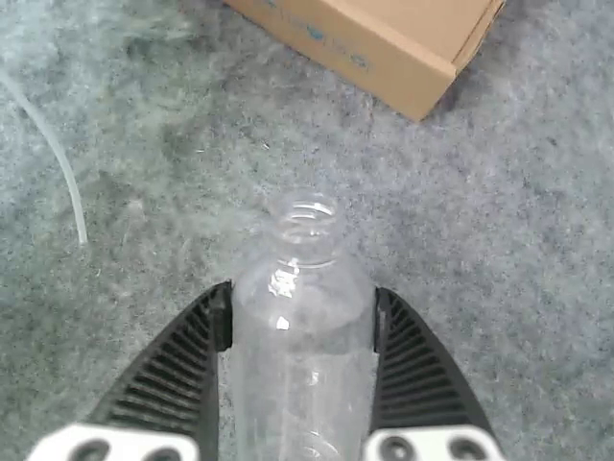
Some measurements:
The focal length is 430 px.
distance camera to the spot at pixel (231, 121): 21.9 cm.
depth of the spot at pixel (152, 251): 21.1 cm.
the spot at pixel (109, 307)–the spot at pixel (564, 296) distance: 22.6 cm.
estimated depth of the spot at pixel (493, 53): 22.9 cm.
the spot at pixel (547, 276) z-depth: 22.2 cm.
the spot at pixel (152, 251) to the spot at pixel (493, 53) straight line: 20.3 cm.
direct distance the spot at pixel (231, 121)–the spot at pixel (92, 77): 7.3 cm.
